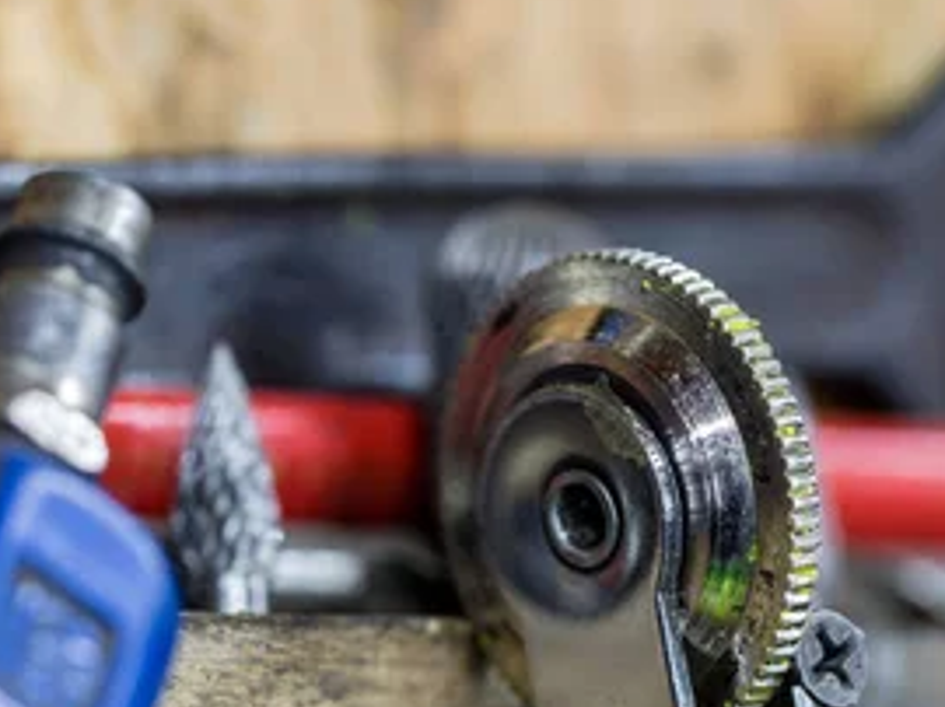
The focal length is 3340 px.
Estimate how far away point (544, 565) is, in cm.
23.1
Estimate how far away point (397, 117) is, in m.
0.299
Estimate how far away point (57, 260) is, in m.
0.214
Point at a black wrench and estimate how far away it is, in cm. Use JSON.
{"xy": [222, 239], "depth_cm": 27.3}
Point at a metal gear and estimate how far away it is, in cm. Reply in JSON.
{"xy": [698, 435], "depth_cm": 22.2}
